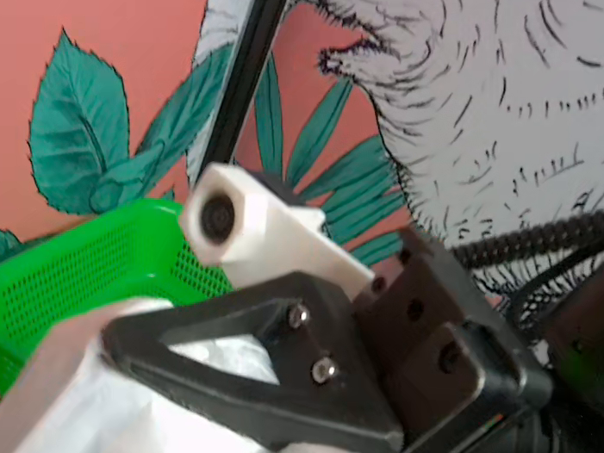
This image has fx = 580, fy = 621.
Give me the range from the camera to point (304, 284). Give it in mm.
196 mm
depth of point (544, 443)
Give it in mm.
219 mm
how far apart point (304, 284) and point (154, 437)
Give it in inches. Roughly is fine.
3 in
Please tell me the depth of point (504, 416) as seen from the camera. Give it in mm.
168 mm
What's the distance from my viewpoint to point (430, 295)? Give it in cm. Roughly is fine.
18 cm
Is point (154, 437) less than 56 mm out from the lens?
no
